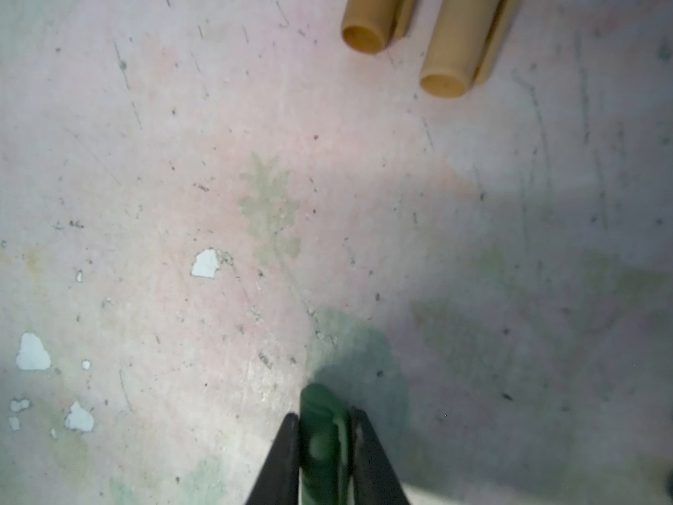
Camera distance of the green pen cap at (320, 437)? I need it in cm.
8.8
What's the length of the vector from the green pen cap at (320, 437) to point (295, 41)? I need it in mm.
117
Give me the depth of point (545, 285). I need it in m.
0.083
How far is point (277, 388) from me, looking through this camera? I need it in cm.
10.0
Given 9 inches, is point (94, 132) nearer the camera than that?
yep
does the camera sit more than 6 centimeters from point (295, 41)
yep
